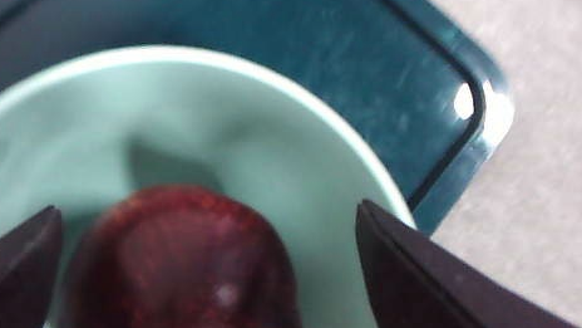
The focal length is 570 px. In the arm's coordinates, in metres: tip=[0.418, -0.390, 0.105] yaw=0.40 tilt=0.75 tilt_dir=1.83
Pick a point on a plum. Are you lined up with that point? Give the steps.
Plum: pixel (183, 289)
Going straight down, the gripper lands at: (213, 223)
Gap right in the image ≈ -0.007 m
Gap up in the image ≈ -0.014 m
Image right, in the arm's axes = (cos(yaw), sin(yaw)) = (cos(0.40), sin(0.40)) = (0.921, 0.389)
Image up, in the arm's axes = (-sin(yaw), cos(yaw)) = (-0.389, 0.921)
Move = gap right · image right + gap up · image up = -0.007 · (0.921, 0.389) + (-0.014) · (-0.389, 0.921) = (-0.001, -0.016) m
Target = tip + move = (0.418, -0.390) + (-0.001, -0.016) = (0.417, -0.406) m
Distance to move = √((-0.001)² + (-0.016)²) = 0.016 m
Lined up (within 0.02 m)? 0.016 < 0.02, so yes
